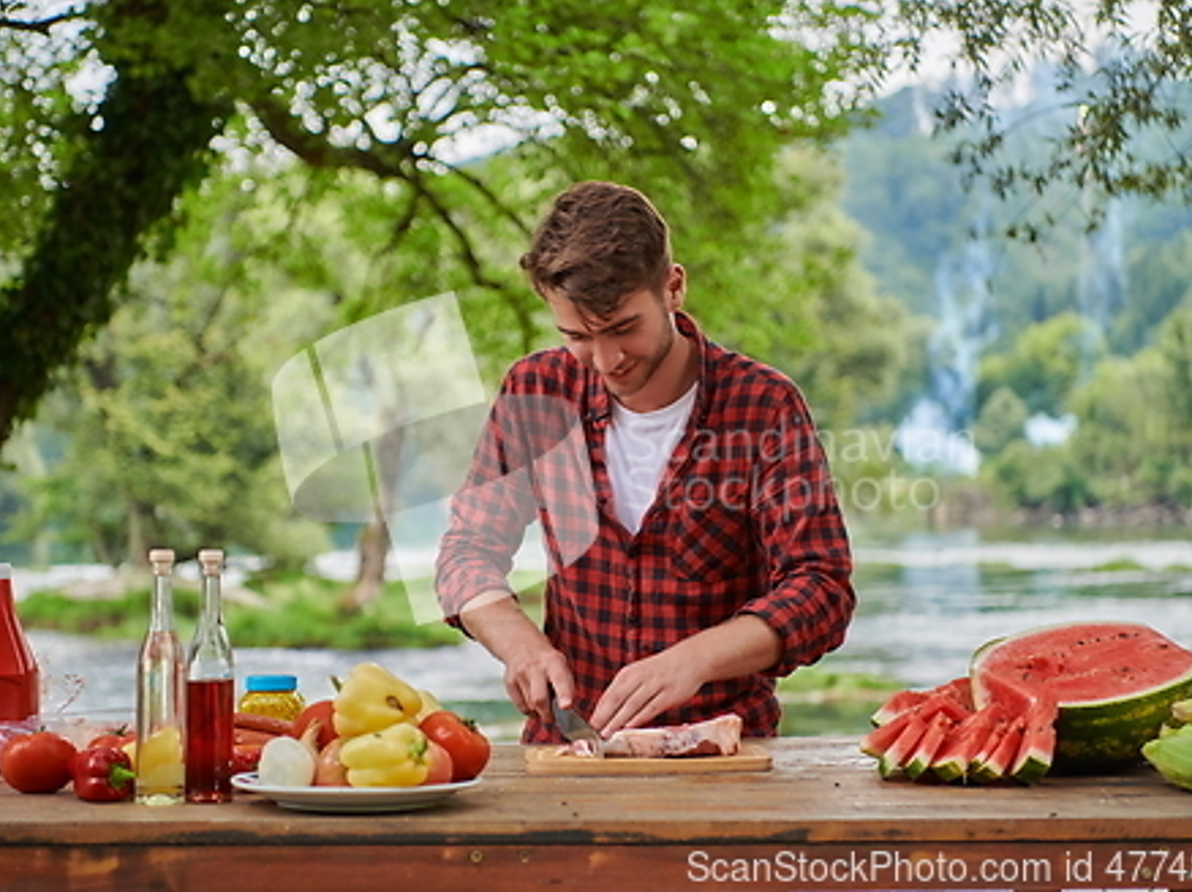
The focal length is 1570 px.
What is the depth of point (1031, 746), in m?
2.080
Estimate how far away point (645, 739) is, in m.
2.203
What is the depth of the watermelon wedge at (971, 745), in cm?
212.4
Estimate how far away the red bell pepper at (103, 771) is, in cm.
199.8
